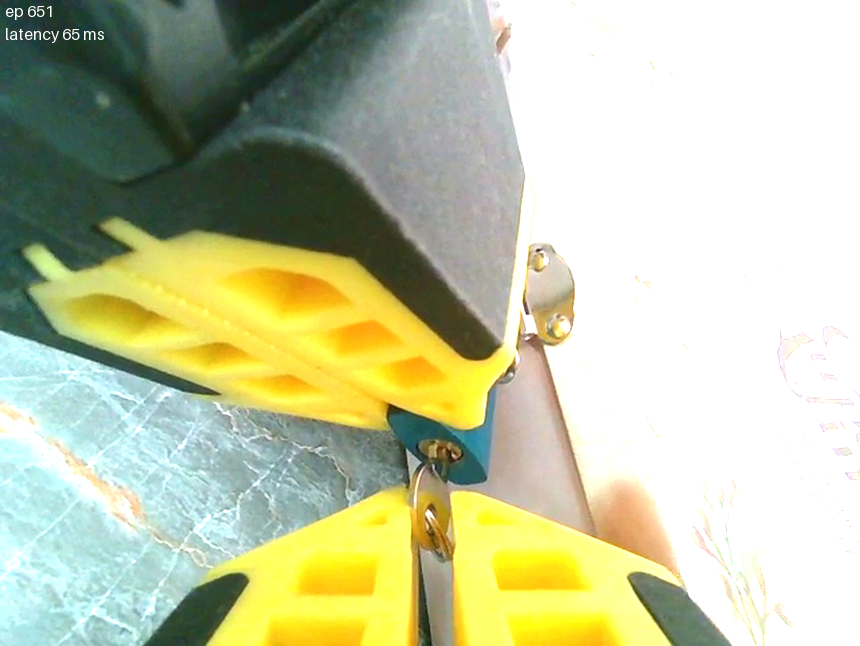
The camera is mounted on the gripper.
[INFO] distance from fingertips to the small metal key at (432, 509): 0.01 m
